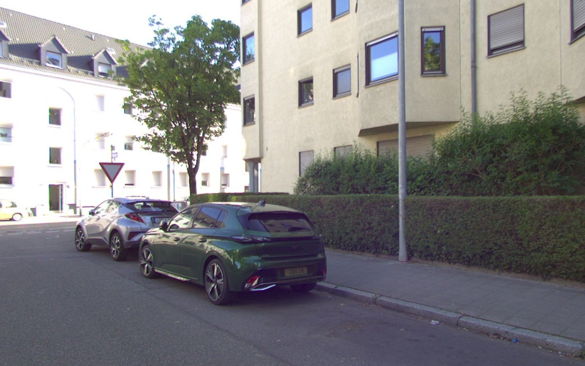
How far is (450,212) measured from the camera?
753cm

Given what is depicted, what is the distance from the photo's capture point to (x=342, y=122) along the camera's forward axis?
14.0m

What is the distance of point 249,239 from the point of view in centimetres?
550

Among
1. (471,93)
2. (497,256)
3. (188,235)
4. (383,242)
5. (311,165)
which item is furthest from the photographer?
(311,165)

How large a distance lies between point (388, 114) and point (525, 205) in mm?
5423

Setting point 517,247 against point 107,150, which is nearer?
point 517,247

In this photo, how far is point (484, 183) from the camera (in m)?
8.19

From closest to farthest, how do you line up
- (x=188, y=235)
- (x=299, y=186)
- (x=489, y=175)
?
(x=188, y=235)
(x=489, y=175)
(x=299, y=186)

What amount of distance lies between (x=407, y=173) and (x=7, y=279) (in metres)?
7.93

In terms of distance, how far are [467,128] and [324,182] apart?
447 cm

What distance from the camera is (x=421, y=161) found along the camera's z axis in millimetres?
9713

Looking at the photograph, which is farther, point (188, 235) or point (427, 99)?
point (427, 99)

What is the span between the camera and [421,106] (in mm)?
10727

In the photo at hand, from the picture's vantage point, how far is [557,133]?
23.9 feet

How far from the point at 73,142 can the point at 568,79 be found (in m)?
33.8

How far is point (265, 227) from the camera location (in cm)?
555

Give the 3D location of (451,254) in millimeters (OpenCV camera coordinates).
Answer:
(2997, 1305, 7522)

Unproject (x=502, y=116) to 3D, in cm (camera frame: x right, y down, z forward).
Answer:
(493, -152, 939)

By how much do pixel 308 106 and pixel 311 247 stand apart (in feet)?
33.5

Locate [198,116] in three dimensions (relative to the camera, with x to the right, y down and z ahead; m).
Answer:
(-4.36, -3.02, 18.99)

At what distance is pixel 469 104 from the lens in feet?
34.3

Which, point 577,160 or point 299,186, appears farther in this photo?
point 299,186

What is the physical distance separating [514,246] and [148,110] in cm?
1684
